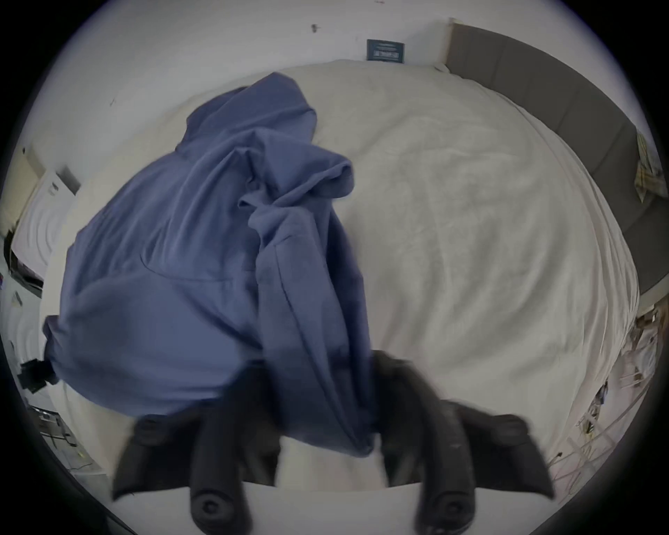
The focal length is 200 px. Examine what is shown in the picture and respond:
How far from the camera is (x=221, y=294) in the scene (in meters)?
0.126

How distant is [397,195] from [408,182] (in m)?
0.020

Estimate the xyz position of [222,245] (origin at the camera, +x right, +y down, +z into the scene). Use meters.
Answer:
(-0.083, -0.017, 0.130)

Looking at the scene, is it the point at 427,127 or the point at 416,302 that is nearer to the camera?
the point at 416,302

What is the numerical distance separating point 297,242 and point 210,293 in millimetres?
90

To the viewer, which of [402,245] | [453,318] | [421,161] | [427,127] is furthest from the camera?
[427,127]

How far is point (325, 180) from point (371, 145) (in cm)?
10.8

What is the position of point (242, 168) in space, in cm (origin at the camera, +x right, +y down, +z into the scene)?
(-7.0, -7.5, 12.6)

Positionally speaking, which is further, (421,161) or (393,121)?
(393,121)

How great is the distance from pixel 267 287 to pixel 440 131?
270 millimetres

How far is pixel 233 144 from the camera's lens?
117mm

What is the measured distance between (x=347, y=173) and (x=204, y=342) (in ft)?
0.500

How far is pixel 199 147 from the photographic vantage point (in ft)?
0.590

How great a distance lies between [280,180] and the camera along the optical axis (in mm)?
115

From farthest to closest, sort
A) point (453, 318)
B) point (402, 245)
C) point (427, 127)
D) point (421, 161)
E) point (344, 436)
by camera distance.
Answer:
1. point (427, 127)
2. point (421, 161)
3. point (402, 245)
4. point (453, 318)
5. point (344, 436)

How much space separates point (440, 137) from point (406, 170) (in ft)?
0.326

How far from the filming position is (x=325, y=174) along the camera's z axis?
4.24 inches

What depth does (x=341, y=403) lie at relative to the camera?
0.077m

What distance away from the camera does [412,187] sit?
0.506 ft

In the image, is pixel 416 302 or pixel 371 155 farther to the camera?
pixel 371 155

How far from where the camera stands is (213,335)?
118 mm

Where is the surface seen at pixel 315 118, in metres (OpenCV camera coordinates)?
(-0.023, -0.177, 0.190)

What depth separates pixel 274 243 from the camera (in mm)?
89
